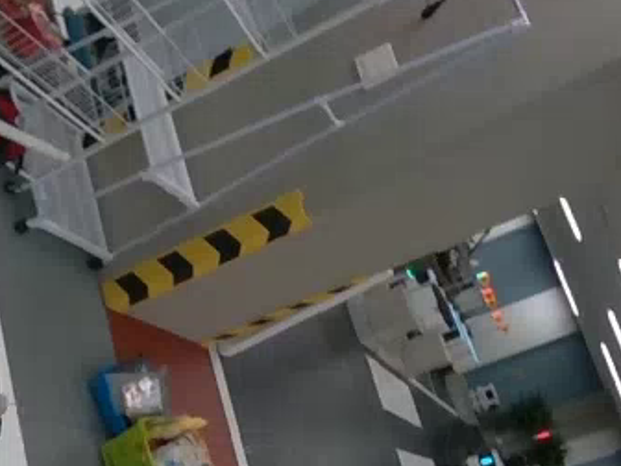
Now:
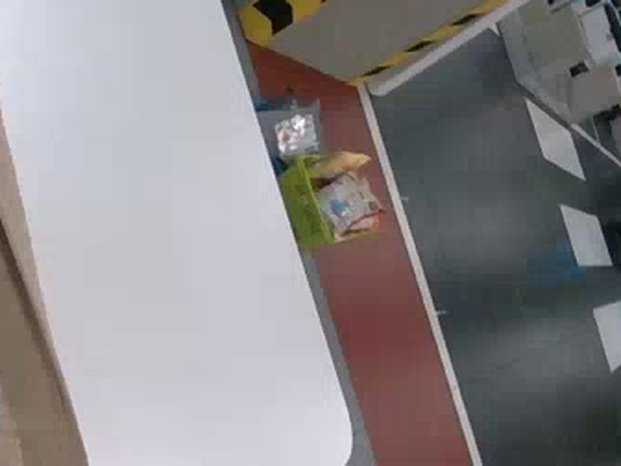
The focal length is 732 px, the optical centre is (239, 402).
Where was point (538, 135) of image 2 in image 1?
[378, 388]
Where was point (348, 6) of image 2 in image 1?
[197, 289]
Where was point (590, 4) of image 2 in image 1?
[420, 282]
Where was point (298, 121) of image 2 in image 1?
[145, 383]
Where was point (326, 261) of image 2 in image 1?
out of view
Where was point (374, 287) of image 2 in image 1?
out of view
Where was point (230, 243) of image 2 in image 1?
out of view
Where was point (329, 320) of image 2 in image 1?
out of view
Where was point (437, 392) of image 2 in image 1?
out of view
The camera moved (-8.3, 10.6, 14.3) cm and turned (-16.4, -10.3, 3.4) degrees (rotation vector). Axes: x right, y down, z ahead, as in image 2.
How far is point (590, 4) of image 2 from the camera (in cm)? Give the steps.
Match in image 1: (420, 282)
Lens distortion: too large to triangulate
Depth ≈ 744.0 cm
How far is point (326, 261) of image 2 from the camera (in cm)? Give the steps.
Match in image 1: out of view, so can't triangulate
Depth ≈ 240.4 cm
